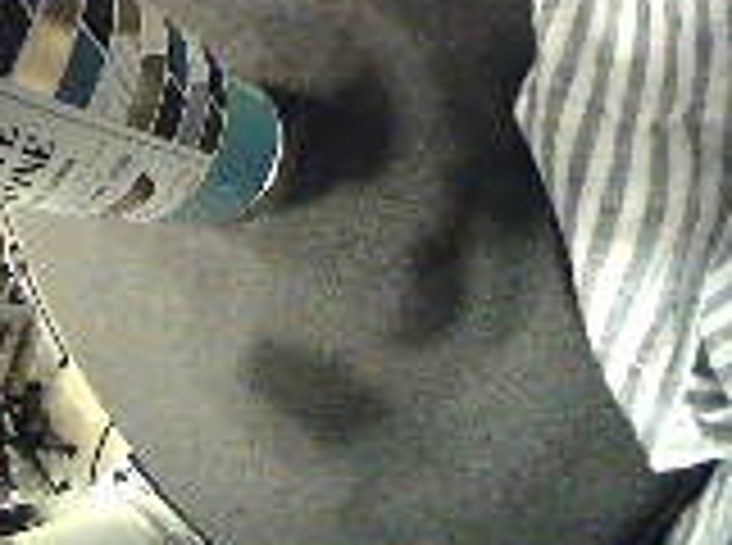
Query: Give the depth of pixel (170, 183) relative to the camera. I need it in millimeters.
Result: 84 millimeters
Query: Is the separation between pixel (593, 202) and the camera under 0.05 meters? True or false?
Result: false
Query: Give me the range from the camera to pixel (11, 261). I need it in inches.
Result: 54 inches
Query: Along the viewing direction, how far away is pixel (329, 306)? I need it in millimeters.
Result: 131 millimeters
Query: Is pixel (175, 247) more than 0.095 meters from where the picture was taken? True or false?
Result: true
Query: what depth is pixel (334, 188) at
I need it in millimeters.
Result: 126 millimeters
